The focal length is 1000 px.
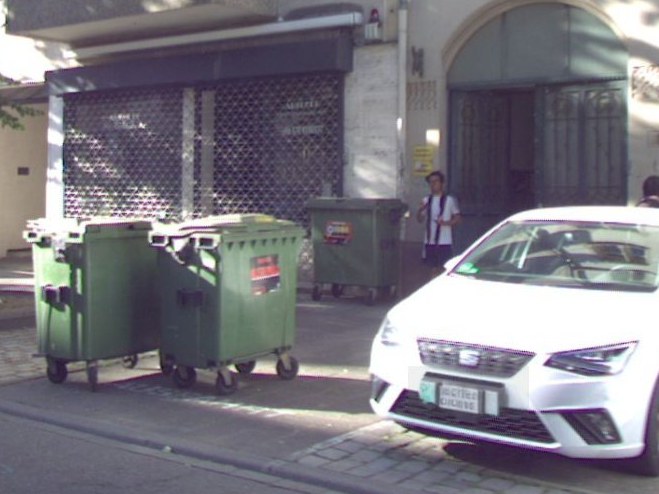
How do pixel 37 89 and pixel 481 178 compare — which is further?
pixel 37 89

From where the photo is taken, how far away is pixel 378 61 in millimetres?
13683

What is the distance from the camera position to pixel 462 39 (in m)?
13.2

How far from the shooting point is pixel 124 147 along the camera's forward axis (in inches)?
632

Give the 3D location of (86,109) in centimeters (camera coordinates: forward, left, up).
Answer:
(1687, 422, 231)

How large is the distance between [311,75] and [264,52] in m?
1.23

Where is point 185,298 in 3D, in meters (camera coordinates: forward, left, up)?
(7.57, 1.11, -0.38)

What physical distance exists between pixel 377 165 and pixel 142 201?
7049mm

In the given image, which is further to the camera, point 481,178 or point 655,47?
point 481,178

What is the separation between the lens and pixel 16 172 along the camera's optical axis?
2077 cm

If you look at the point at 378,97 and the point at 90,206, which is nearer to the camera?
the point at 378,97

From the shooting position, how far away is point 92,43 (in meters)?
16.5

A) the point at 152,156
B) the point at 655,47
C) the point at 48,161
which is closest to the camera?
the point at 655,47

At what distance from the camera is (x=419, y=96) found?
13382 millimetres

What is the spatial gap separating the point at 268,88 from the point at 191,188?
2184 millimetres

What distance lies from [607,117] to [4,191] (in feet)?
43.0

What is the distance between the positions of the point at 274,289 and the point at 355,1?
6980 millimetres

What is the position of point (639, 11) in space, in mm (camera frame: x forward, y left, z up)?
(11837, -3511, 2645)

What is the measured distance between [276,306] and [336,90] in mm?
6506

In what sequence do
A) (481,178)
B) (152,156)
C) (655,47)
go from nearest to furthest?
(655,47) → (481,178) → (152,156)

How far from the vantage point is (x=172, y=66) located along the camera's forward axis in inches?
595

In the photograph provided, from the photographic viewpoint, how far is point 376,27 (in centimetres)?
1355

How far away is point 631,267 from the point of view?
26.1 ft
